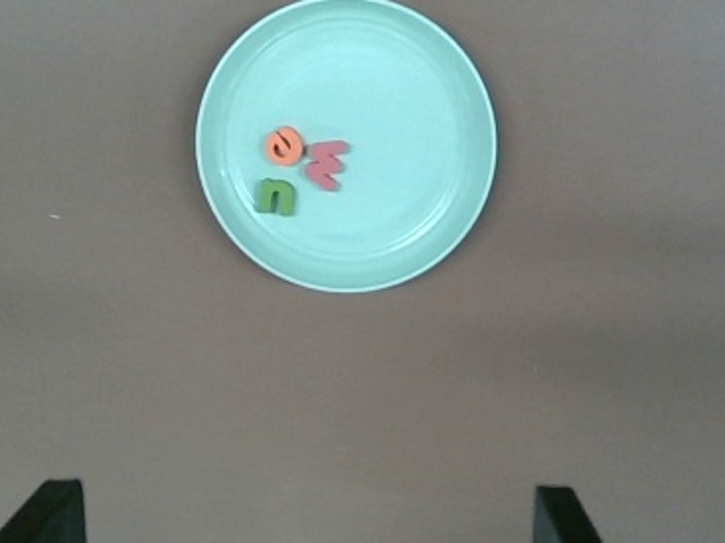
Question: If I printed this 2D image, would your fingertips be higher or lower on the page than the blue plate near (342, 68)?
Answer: lower

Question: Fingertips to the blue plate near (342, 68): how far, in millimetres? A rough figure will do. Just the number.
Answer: 385

